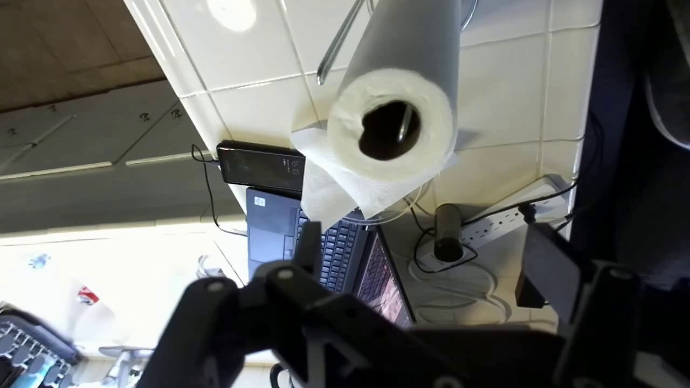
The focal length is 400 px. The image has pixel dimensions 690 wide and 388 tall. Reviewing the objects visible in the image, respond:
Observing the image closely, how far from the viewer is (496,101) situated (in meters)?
0.521

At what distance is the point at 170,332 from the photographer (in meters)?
0.092

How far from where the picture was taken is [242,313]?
110 millimetres

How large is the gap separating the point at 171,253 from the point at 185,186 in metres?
0.155

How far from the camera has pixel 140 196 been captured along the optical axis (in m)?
0.941

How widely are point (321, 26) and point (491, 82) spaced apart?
227 millimetres

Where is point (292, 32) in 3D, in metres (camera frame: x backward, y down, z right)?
(-0.508, -0.210, -0.071)

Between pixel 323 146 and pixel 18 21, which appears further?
pixel 18 21

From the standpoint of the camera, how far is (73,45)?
5.252ft

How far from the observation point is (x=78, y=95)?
1763 millimetres

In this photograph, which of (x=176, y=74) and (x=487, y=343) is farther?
(x=176, y=74)

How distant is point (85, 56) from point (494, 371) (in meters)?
1.993

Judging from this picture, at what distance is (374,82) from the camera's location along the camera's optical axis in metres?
0.230

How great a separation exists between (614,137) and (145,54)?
162.2 centimetres

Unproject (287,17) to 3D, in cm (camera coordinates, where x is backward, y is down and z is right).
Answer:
(-49.5, -22.3, -7.6)

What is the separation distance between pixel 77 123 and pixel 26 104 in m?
0.641

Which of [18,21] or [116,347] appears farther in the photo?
[18,21]

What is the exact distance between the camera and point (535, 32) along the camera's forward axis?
458mm

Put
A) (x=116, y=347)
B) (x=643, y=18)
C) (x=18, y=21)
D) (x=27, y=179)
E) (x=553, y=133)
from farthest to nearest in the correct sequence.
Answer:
(x=18, y=21) > (x=116, y=347) > (x=27, y=179) > (x=643, y=18) > (x=553, y=133)

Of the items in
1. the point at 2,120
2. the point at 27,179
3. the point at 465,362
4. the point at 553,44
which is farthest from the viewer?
the point at 2,120

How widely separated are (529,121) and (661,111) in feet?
1.151

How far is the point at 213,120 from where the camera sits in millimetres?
616

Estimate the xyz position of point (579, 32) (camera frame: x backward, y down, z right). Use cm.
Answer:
(-45.0, -18.6, 26.3)
